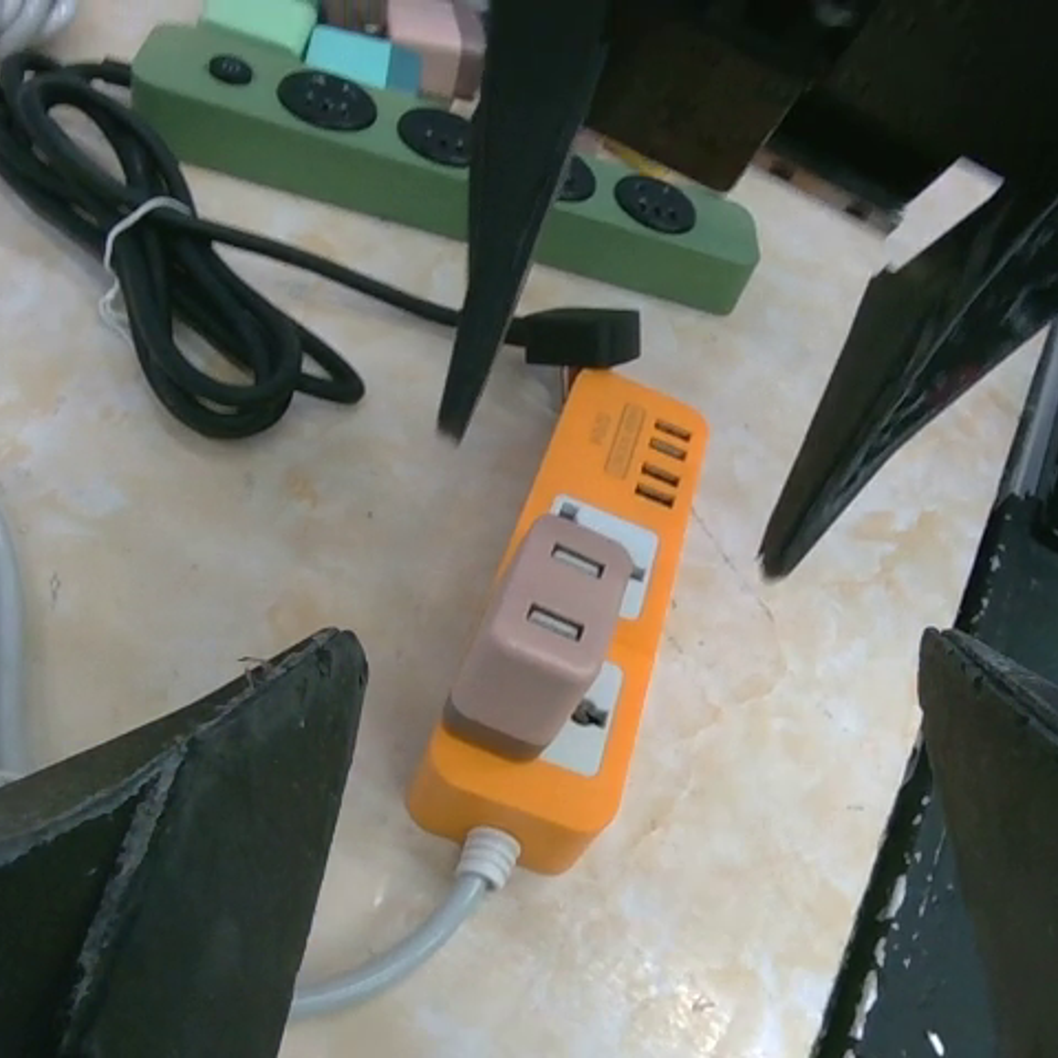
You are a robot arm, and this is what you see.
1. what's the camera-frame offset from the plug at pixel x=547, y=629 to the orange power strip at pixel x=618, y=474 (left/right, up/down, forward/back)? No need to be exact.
1 cm right, 4 cm up, 10 cm forward
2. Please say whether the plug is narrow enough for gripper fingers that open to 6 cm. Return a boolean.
true
